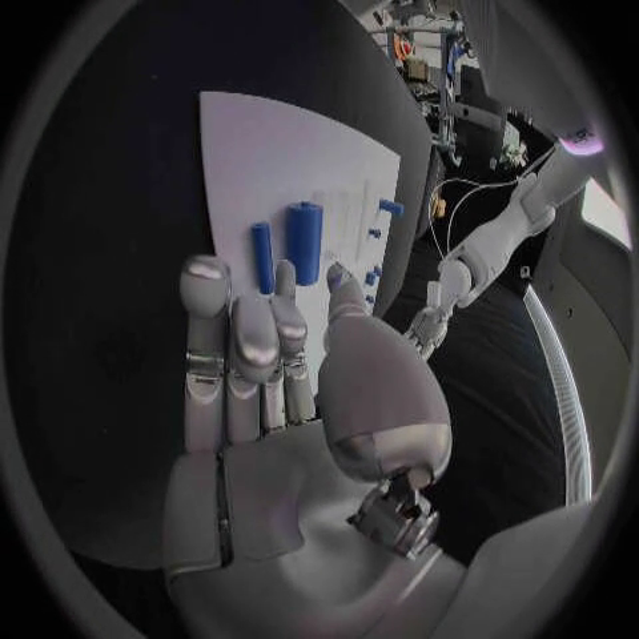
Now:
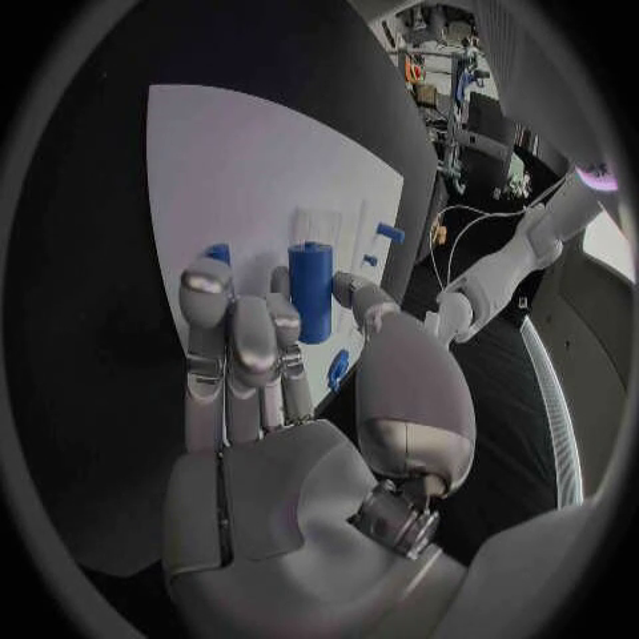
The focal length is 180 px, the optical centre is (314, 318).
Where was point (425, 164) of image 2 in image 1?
[420, 140]
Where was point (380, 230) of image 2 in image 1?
[381, 206]
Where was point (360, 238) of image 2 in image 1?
[364, 214]
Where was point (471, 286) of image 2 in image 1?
[470, 254]
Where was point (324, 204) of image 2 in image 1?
[333, 186]
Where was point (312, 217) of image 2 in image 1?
[325, 198]
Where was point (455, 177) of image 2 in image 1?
[451, 150]
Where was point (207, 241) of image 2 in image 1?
[245, 221]
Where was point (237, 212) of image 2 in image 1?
[268, 196]
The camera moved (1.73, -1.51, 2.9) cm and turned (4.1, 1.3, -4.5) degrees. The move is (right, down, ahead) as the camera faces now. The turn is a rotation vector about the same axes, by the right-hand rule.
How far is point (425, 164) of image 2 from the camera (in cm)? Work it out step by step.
In image 1: (420, 140)
Lens distortion: too large to triangulate
Depth by eye ≈ 37.8 cm
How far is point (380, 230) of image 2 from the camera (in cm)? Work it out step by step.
In image 1: (381, 206)
Lens distortion: too large to triangulate
Depth by eye ≈ 26.0 cm
